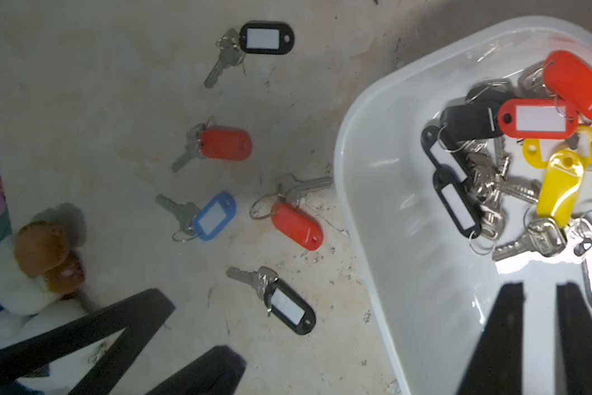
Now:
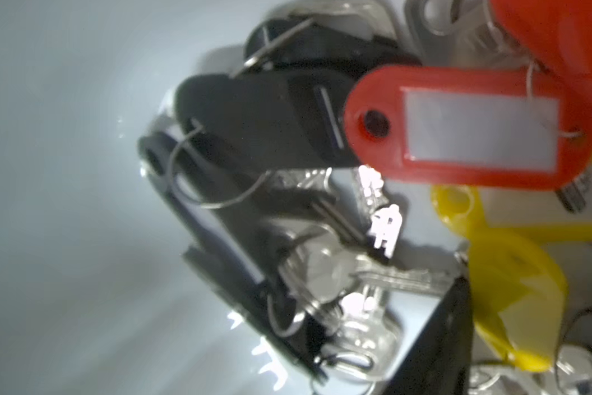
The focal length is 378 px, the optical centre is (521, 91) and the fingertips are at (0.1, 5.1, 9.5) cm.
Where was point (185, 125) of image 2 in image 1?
[442, 123]
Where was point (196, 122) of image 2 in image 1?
[444, 123]
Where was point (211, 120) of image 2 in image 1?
[453, 120]
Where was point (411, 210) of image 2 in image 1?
[513, 159]
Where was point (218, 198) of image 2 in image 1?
[451, 149]
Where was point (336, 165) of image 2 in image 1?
[490, 137]
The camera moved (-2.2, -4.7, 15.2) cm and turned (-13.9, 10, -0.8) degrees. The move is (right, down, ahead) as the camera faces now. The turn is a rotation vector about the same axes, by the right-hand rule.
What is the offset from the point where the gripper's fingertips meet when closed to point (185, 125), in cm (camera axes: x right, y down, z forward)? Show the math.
In image 1: (442, 123)
Lens distortion: small
Without the rotation = (442, 123) rotated by (13.9, -10, 0.8) degrees = (369, 28)
Parallax in x = 369 - 185 = 184 px
Pixels from centre = 369 - 521 = -152 px
Depth = (focal length * move right - pixels from centre * move ahead) / parallax = (378 * (-2.2) - (-152) * 15.2) / 184 = (-831.6 - (-2310.4)) / 184 = 1478.8 / 184 = 8.0 cm
Right of the camera = (x - centre x) * depth / focal length = (185 - 521) * 8.0 / 378 = -7.1 cm
Down from the camera = (y - centre y) * depth / focal length = (125 - 91) * 8.0 / 378 = 0.7 cm
Offset = (right, down, depth) - fingertips = (-7.1, 0.7, 8.0) - (0.1, 5.1, 9.5) = (-7.2, -4.4, -1.5) cm
Is that point where the fingertips would close? no
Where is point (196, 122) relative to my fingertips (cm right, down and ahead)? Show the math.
In image 1: (444, 123)
Lens distortion: small
Without the rotation = (444, 123) rotated by (13.9, -10, 0.8) degrees = (371, 28)
Parallax in x = 371 - 196 = 175 px
Pixels from centre = 371 - 521 = -150 px
Depth = (focal length * move right - pixels from centre * move ahead) / parallax = (378 * (-2.2) - (-150) * 15.2) / 175 = (-831.6 - (-2280)) / 175 = 1448.4 / 175 = 8.3 cm
Right of the camera = (x - centre x) * depth / focal length = (196 - 521) * 8.3 / 378 = -7.1 cm
Down from the camera = (y - centre y) * depth / focal length = (122 - 91) * 8.3 / 378 = 0.7 cm
Offset = (right, down, depth) - fingertips = (-7.1, 0.7, 8.3) - (0.1, 5.1, 9.5) = (-7.2, -4.4, -1.2) cm
Is that point where the fingertips would close? no
